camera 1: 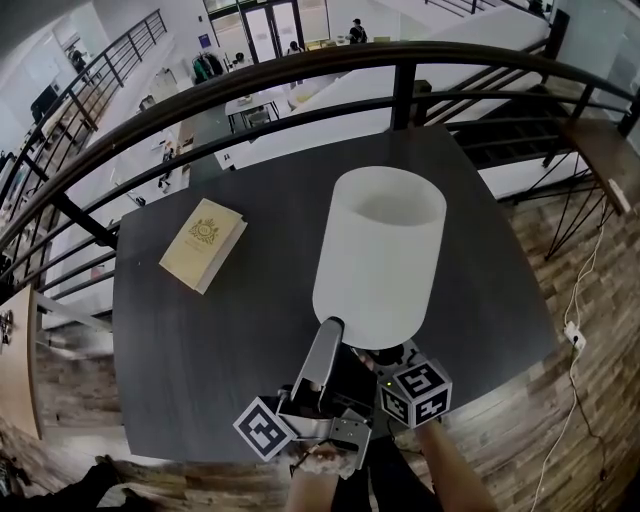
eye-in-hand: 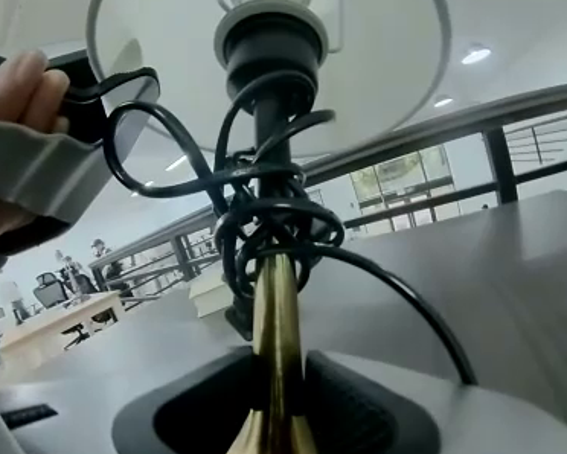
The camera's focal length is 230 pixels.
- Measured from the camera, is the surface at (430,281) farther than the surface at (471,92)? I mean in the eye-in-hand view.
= No
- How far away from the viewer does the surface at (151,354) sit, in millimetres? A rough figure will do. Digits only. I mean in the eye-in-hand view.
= 334
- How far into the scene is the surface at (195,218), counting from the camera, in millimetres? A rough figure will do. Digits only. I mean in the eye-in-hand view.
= 1064
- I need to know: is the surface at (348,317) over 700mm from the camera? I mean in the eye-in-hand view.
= No
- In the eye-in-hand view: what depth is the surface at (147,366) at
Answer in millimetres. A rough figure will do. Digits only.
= 296
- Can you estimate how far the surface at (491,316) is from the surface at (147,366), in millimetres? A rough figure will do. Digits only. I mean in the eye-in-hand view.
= 463
